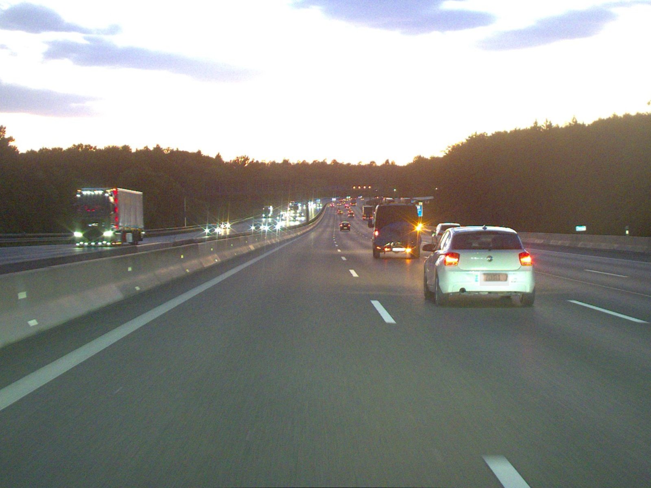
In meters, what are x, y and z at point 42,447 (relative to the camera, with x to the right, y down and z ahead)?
(-1.88, 1.35, 9.30)

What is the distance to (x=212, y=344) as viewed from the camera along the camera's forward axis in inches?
671

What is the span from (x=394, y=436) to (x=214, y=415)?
1.63 metres

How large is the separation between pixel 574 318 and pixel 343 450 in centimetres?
1309

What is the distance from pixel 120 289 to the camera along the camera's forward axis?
25.1 meters

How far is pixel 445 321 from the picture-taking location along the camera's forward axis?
2124 centimetres

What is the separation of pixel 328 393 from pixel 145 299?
1423 cm

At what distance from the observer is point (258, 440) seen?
31.4 ft

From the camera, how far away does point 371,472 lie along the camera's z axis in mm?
8537

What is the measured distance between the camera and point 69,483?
26.4ft

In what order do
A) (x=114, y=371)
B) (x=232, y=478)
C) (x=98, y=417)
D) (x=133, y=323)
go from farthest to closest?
1. (x=133, y=323)
2. (x=114, y=371)
3. (x=98, y=417)
4. (x=232, y=478)

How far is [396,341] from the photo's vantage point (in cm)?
1743

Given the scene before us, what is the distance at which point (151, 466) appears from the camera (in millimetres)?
8571

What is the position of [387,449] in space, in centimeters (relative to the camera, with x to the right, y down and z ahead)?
(41, 136, 930)

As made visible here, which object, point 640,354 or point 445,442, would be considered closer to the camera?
point 445,442

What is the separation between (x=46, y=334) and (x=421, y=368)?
5771mm

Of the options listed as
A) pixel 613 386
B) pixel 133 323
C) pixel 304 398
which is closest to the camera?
pixel 304 398

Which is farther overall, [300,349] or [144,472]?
[300,349]

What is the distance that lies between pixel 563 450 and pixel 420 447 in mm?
956

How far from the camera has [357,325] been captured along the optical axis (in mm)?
20260

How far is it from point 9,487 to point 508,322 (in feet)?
45.0

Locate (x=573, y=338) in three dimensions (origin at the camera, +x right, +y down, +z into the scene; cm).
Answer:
(324, 122, 1821)

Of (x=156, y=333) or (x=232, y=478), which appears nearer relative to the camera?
(x=232, y=478)
